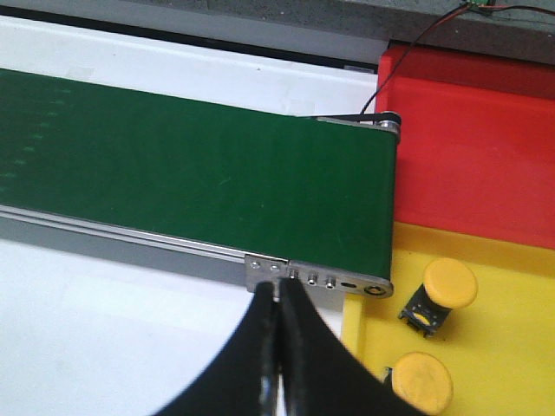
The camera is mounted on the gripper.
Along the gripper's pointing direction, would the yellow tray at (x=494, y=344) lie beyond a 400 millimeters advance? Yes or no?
No
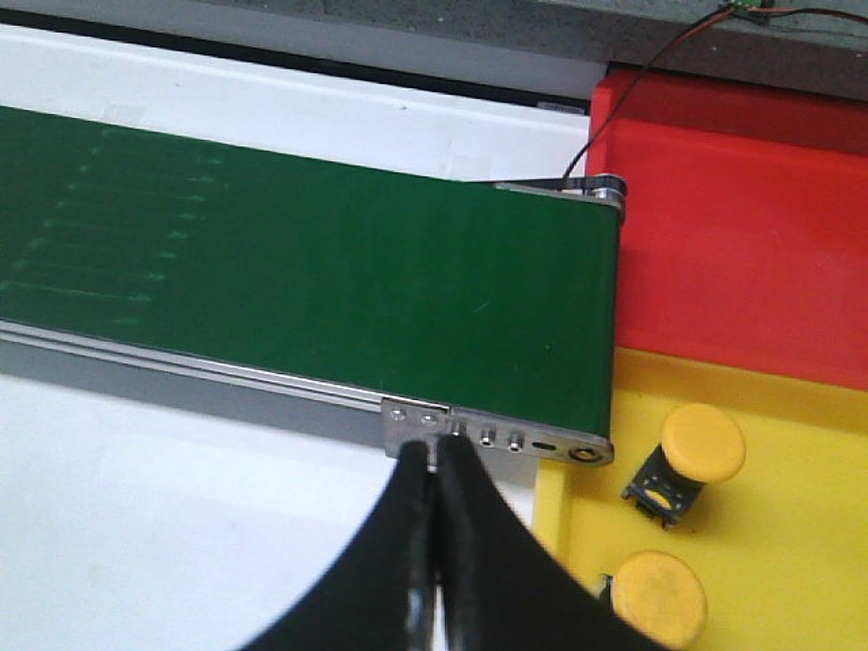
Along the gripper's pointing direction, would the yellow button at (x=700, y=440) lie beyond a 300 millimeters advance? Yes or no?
No
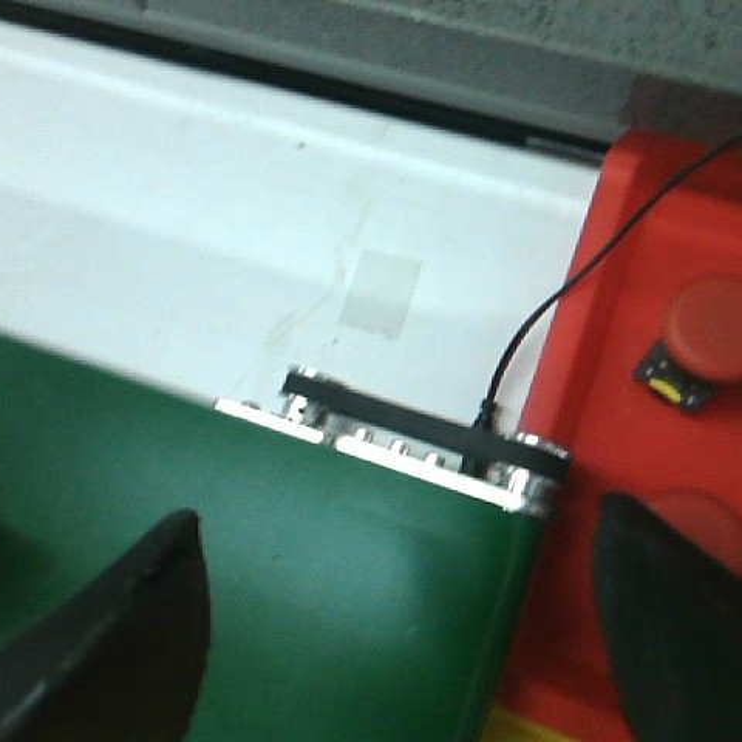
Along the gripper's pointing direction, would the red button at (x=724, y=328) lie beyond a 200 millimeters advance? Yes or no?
No
